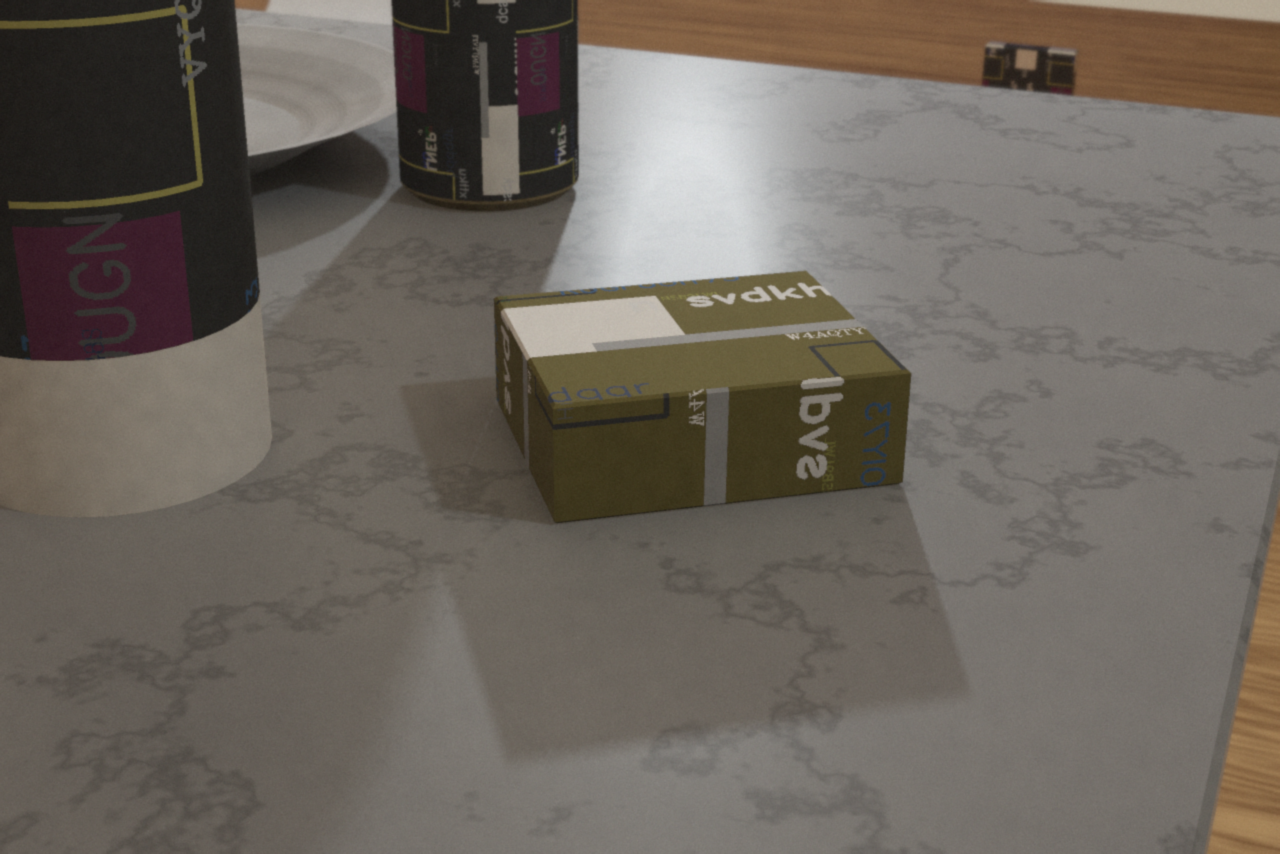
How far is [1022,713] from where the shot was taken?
1.148 feet

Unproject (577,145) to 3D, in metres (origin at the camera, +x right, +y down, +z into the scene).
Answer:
(-0.023, -0.103, 0.650)

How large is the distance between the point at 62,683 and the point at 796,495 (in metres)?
0.176

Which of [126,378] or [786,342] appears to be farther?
[786,342]

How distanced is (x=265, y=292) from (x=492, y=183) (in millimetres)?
104

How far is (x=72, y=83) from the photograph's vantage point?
0.379m

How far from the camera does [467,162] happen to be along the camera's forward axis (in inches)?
24.55

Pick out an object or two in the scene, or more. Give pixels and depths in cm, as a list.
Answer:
- box (696, 394): 41.5 cm

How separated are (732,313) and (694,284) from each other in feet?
0.076

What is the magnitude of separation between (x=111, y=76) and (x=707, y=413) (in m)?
0.152

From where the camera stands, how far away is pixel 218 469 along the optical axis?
0.433 metres

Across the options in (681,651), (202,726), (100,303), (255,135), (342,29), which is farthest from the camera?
(342,29)

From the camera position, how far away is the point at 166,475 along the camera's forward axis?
0.423 m

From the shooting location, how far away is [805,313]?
0.461 meters

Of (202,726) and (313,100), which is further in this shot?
(313,100)

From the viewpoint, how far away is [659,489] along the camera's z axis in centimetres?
42.3

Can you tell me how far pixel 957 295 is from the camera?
562 mm

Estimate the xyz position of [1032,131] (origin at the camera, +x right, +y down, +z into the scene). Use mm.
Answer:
(163, -122, 738)
